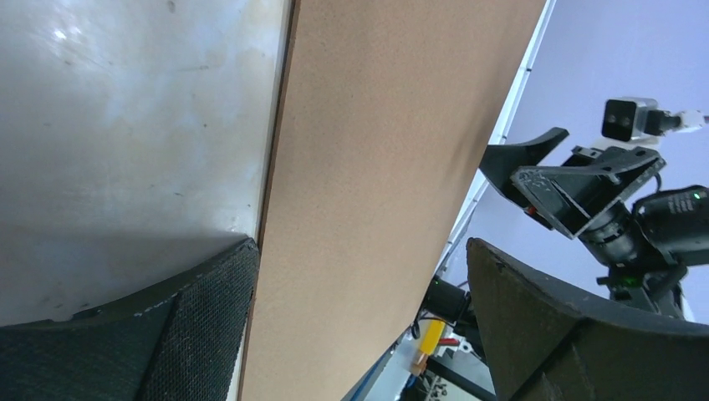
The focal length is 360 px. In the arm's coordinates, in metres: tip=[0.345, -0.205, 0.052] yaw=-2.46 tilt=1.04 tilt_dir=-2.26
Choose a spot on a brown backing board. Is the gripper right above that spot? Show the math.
Brown backing board: at (402, 66)
Spot straight below the gripper: (292, 217)
Offset right in the image ≈ 0.087 m
Offset up in the image ≈ 0.043 m
Image right, in the arm's axes = (cos(yaw), sin(yaw)) = (cos(-2.46), sin(-2.46)) = (-0.777, -0.630)
Image up, in the arm's axes = (-sin(yaw), cos(yaw)) = (0.630, -0.777)
Move = offset right · image right + offset up · image up = 0.087 · (-0.777, -0.630) + 0.043 · (0.630, -0.777) = (-0.041, -0.088) m
Target = tip + move = (0.345, -0.205) + (-0.041, -0.088) = (0.304, -0.293) m
Length of the move = √((-0.041)² + (-0.088)²) = 0.097 m
Lined up (within 0.02 m)? 0.097 ≥ 0.02, so no
